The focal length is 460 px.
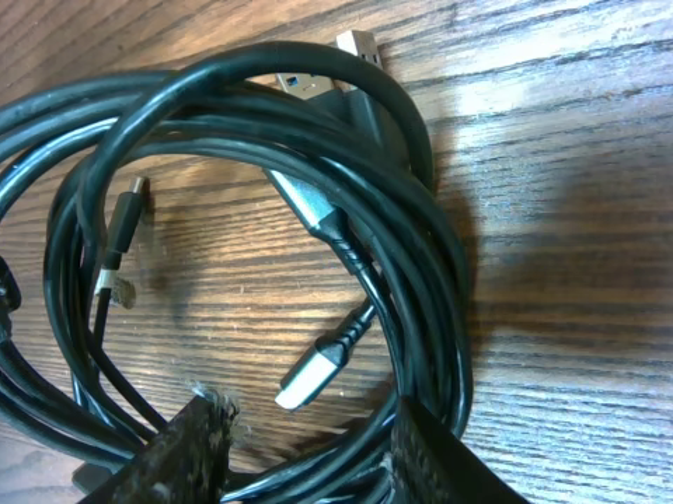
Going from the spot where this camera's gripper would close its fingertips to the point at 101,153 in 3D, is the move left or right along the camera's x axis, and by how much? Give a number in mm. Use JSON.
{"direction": "left", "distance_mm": 38}

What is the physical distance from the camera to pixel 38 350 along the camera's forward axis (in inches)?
8.34

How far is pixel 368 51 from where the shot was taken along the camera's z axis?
11.1 cm

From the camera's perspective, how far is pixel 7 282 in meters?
0.096

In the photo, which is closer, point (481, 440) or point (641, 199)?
point (641, 199)

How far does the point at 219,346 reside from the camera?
0.519ft

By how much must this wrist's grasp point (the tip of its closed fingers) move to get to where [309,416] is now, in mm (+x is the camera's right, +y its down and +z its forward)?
(-4, 19, 51)

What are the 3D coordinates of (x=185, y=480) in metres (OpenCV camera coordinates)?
(-0.021, 0.032, 0.062)

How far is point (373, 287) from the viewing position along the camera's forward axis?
0.110 m

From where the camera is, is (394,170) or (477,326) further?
(477,326)

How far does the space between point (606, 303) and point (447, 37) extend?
0.232ft

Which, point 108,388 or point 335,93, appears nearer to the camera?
point 335,93

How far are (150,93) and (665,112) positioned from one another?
0.098 m

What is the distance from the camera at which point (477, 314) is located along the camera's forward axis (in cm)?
11.7

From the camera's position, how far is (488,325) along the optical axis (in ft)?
0.380

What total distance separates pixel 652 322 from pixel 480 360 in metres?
0.038

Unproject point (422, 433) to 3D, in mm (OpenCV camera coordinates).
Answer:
(14, 30, 76)

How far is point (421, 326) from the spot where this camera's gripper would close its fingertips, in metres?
0.031

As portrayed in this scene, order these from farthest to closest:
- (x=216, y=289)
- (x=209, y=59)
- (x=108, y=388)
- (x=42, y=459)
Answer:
(x=42, y=459) → (x=108, y=388) → (x=216, y=289) → (x=209, y=59)

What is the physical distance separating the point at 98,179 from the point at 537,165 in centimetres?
9.3

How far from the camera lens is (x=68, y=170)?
0.582ft

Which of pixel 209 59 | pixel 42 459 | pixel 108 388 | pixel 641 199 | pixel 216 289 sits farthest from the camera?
pixel 42 459

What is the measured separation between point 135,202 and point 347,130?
0.095 meters

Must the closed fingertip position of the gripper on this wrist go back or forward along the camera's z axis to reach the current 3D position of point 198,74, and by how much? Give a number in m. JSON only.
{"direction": "back", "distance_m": 0.019}

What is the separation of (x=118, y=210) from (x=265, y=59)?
9.7cm

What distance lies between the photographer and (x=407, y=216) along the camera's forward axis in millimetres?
96

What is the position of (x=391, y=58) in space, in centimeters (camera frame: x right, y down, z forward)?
(1.4, -4.8, 11.3)
